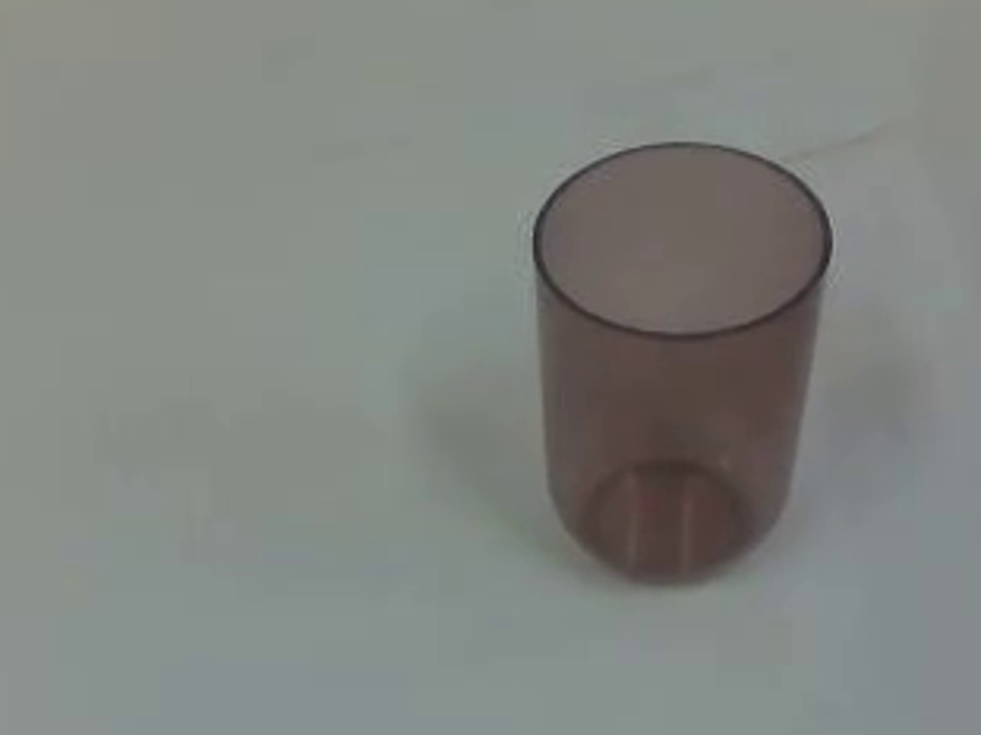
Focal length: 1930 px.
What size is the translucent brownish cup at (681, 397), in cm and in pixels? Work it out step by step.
True span ≈ 11.0 cm
Endpoints: (681, 143), (681, 585)
Span in the image = 585 − 143 = 442 px
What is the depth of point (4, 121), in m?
0.66
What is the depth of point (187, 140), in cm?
64.1
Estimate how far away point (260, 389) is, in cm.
56.1
